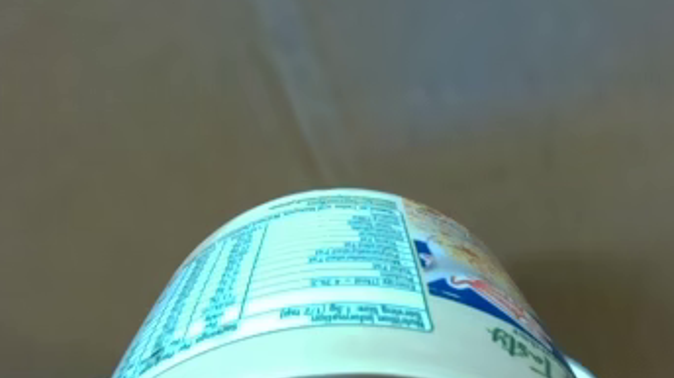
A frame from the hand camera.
Compute the depth of the spot at (267, 322) in camera coordinates. A rough figure will do.

3 inches.

Is the spot at (424, 306) nearer than 1.2 inches to the camera or not?

No.

Is the spot at (580, 149) more in the foreground than the spot at (48, 65)?

Yes.

please estimate depth for the spot at (161, 367)
A rough figure will do.

3 inches.

Estimate the distance that separates the spot at (424, 306) and the spot at (657, 363). A rough figure will do.

7 inches.

Estimate how far from the lens the spot at (657, 363) is. A rough figure will do.

8 inches.

Tell me the distance from the viewpoint to the spot at (116, 89). A rough figure will do.

8 inches.

What's the as-the-crow-flies distance from the spot at (48, 65) to the spot at (267, 322)? A rough figure will do.

7 inches.

